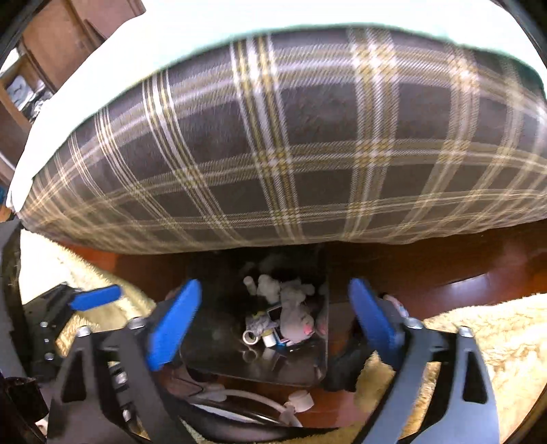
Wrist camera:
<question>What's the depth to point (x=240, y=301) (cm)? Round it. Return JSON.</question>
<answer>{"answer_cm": 44}</answer>
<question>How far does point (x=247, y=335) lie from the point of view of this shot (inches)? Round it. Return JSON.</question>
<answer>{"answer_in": 16}</answer>
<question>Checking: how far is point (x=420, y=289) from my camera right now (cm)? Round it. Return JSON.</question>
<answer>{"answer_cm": 40}</answer>
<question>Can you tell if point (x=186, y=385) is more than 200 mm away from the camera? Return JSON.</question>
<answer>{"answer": true}</answer>
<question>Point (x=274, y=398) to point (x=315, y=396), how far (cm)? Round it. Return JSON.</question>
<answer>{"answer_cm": 10}</answer>
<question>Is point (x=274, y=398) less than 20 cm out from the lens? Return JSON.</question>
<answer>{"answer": false}</answer>
